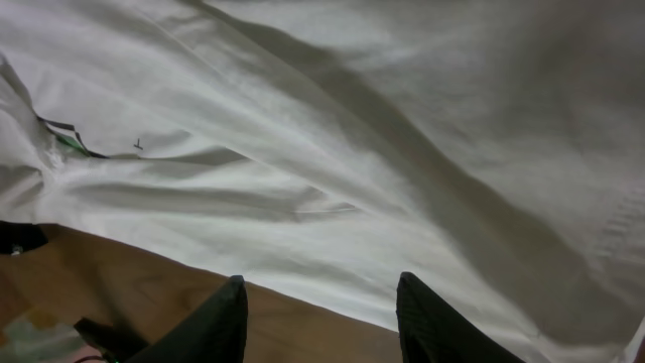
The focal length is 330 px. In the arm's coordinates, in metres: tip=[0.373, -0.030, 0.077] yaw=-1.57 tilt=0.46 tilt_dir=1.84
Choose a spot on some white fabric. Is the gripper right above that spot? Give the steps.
White fabric: pixel (384, 137)
Spot straight below the gripper: (397, 166)
Offset right in the image ≈ -0.008 m
Offset up in the image ≈ 0.014 m
Image right, in the arm's axes = (cos(yaw), sin(yaw)) = (cos(-1.57), sin(-1.57)) = (0.001, -1.000)
Image up, in the arm's axes = (-sin(yaw), cos(yaw)) = (1.000, 0.001)
Move = offset right × image right + offset up × image up = -0.008 × (0.001, -1.000) + 0.014 × (1.000, 0.001) = (0.014, 0.008) m
Goal = tip + move = (0.373, -0.030) + (0.014, 0.008) = (0.387, -0.022) m
Length of the move = √(0.014² + 0.008²) = 0.016 m
Lined up (within 0.02 m)? 0.016 < 0.02, so yes
